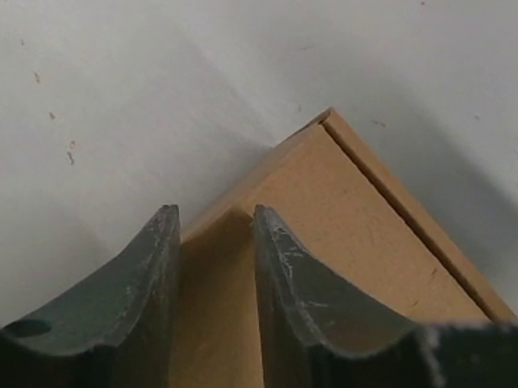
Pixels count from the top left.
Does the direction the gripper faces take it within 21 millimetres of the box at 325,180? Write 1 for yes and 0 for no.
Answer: 0
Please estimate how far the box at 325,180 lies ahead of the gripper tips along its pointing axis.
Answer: 13 millimetres
